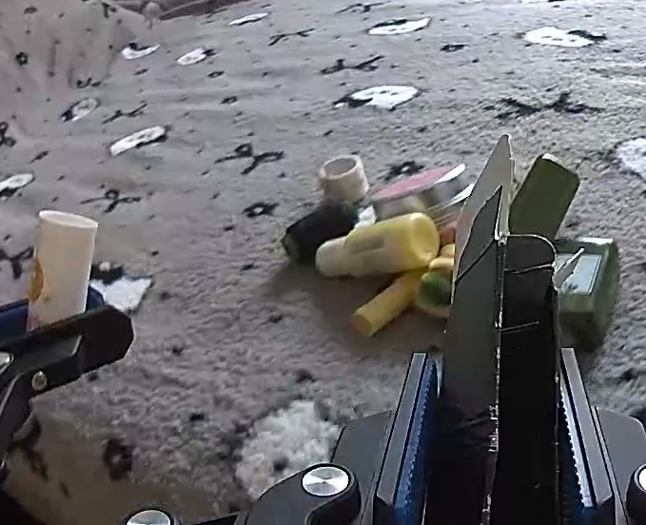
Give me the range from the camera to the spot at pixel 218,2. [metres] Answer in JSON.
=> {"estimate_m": 1.230}
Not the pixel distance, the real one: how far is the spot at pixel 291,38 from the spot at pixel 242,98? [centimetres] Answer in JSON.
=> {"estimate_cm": 21.4}
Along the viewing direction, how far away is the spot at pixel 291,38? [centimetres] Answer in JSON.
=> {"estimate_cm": 87.1}
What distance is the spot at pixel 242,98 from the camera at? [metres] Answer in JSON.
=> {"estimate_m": 0.718}
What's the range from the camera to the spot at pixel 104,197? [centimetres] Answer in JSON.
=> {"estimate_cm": 59.1}
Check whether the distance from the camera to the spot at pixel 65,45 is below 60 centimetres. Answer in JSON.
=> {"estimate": false}
